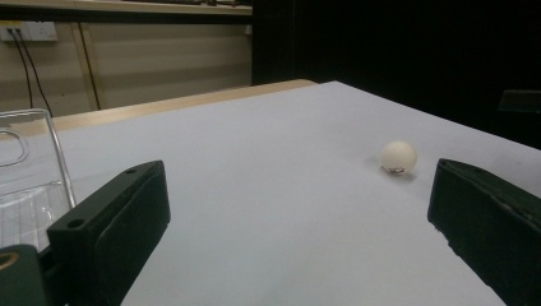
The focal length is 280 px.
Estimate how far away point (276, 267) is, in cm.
20.8
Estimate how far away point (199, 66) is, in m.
1.67
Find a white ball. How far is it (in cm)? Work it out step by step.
Position in the image: (398, 154)
Edges: (382, 157), (416, 157)
Apparent span = 416 − 382 = 34 px
True span ≈ 3.7 cm
Distance from the camera = focal length × true span / apparent span = 280 × 3.7 / 34 = 30.5 cm
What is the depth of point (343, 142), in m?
0.40
